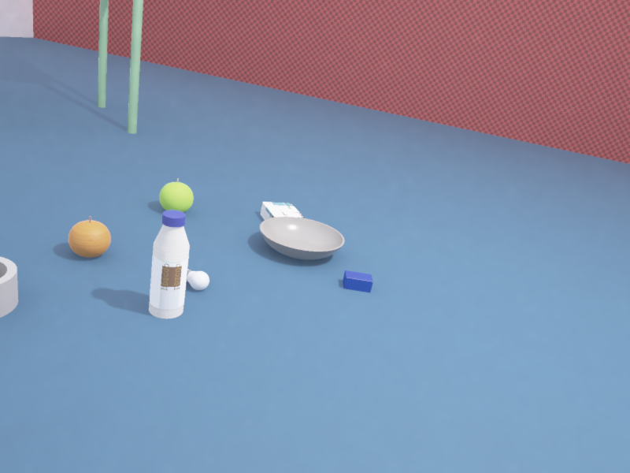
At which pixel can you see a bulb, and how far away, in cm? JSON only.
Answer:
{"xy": [198, 279], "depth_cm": 78.6}

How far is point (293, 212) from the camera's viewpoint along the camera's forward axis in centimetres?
112.5

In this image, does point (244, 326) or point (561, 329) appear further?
point (561, 329)

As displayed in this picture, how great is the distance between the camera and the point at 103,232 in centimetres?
82.1

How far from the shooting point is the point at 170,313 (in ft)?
2.340

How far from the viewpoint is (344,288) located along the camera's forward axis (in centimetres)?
89.9

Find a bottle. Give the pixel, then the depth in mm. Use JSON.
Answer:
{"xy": [169, 267], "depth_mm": 684}

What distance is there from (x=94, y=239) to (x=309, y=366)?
40.6 cm

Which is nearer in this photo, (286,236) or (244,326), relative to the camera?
(244,326)

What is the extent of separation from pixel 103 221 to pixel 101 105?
1.109 metres

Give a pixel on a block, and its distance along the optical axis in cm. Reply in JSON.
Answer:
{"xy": [357, 281], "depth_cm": 89.4}

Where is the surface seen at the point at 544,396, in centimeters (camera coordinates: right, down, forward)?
(32.1, 22.4, 70.8)

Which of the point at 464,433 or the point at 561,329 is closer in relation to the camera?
the point at 464,433

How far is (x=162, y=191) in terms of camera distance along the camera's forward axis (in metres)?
1.051

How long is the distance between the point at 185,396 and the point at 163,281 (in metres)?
0.175

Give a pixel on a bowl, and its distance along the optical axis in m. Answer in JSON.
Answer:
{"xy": [301, 237], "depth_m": 1.063}

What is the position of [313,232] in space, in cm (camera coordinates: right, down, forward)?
(-0.2, -0.9, 107.1)

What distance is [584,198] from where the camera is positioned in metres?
1.998

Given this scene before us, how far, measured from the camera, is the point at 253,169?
1.510 metres

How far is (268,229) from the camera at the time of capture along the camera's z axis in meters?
1.031

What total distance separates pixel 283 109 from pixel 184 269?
83.36 inches
